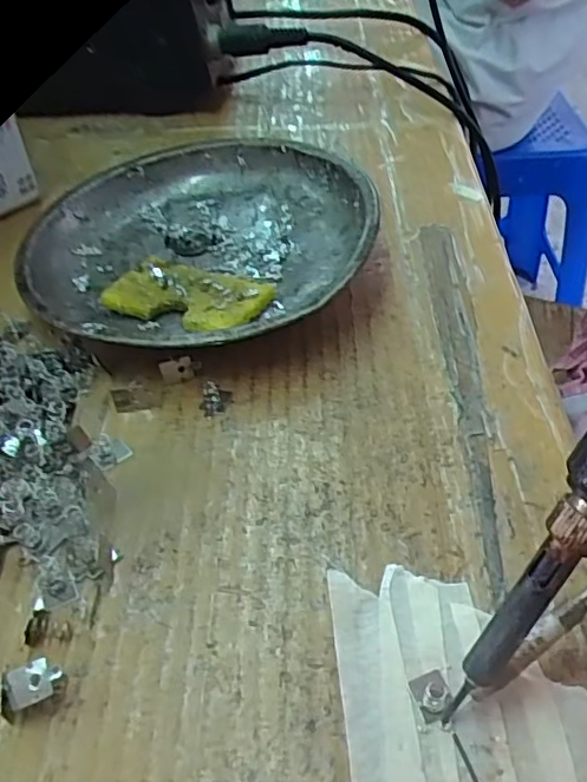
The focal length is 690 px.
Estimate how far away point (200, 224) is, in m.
0.272
